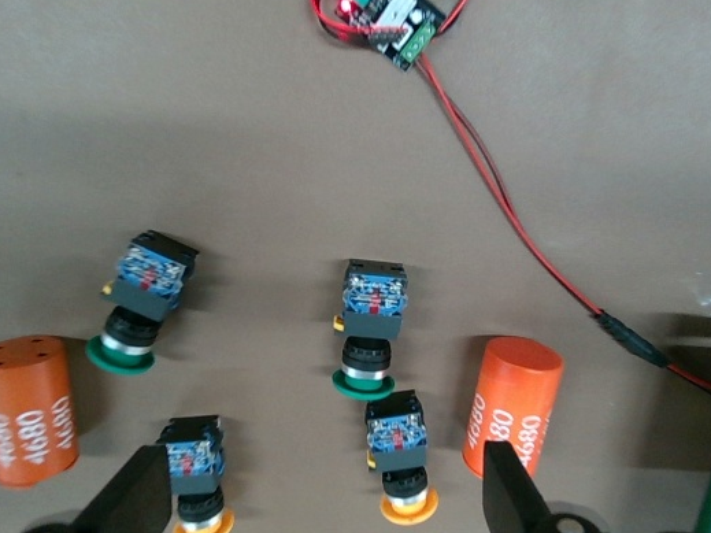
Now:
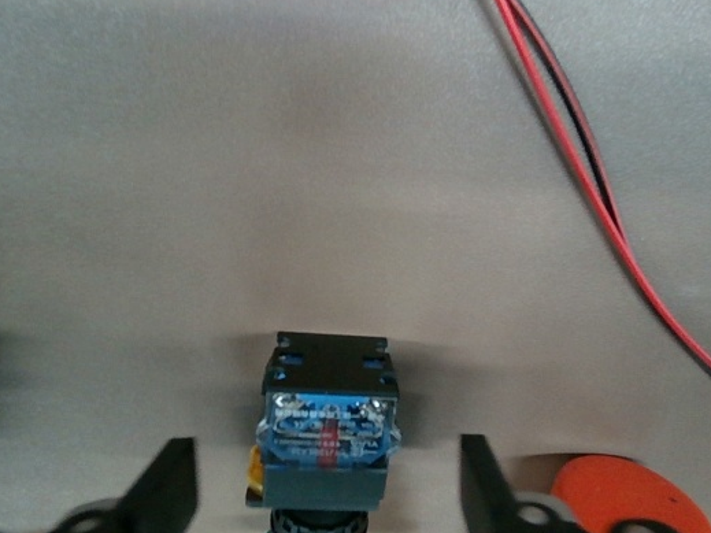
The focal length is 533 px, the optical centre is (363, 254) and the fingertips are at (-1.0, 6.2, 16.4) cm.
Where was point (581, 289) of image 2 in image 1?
[496, 242]
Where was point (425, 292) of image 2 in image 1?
[420, 240]
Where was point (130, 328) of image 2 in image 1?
[280, 254]
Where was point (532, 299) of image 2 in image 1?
[472, 246]
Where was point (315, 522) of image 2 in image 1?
[366, 346]
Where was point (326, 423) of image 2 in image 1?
[374, 290]
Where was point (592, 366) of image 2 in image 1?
[504, 283]
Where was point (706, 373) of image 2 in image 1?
[564, 288]
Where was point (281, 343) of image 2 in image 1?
[352, 261]
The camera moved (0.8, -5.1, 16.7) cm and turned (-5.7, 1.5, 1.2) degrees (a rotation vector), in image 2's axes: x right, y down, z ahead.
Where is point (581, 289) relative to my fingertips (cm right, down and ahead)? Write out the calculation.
Match in image 1: (496, 242)
Lens distortion: small
Without the rotation = (496, 242) rotated by (5.7, -1.5, -1.2) degrees = (481, 186)
Disparity in y = 186 − 289 = -103 px
Pixels from centre = 186 − 254 = -68 px
Depth = (focal length × move down − pixels from centre × move ahead) ÷ disparity = (533 × (-5.1) − (-68) × 16.7) ÷ (-103) = (-2718.3 − (-1135.6)) ÷ (-103) = -1582.7 ÷ (-103) = 15.4 cm
Right of the camera = (x − centre x) × depth ÷ focal length = (581 − 363) × 15.4 ÷ 533 = 6.3 cm
Down from the camera = (y − centre y) × depth ÷ focal length = (289 − 254) × 15.4 ÷ 533 = 1.0 cm
From the fingertips = (right, down, depth) − fingertips = (6.3, 1.0, 15.4) − (-1.0, 6.2, 16.4) = (7.3, -5.2, -1.0) cm
Between the fingers? no
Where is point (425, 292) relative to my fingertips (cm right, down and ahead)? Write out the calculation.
Match in image 1: (420, 240)
Lens distortion: small
Without the rotation = (420, 240) rotated by (5.7, -1.5, -1.2) degrees = (405, 186)
Disparity in y = 186 − 292 = -106 px
Pixels from centre = 186 − 254 = -68 px
Depth = (focal length × move down − pixels from centre × move ahead) ÷ disparity = (533 × (-5.1) − (-68) × 16.7) ÷ (-106) = (-2718.3 − (-1135.6)) ÷ (-106) = -1582.7 ÷ (-106) = 14.9 cm
Right of the camera = (x − centre x) × depth ÷ focal length = (425 − 363) × 14.9 ÷ 533 = 1.7 cm
Down from the camera = (y − centre y) × depth ÷ focal length = (292 − 254) × 14.9 ÷ 533 = 1.1 cm
From the fingertips = (right, down, depth) − fingertips = (1.7, 1.1, 14.9) − (-1.0, 6.2, 16.4) = (2.7, -5.1, -1.5) cm
Between the fingers? no
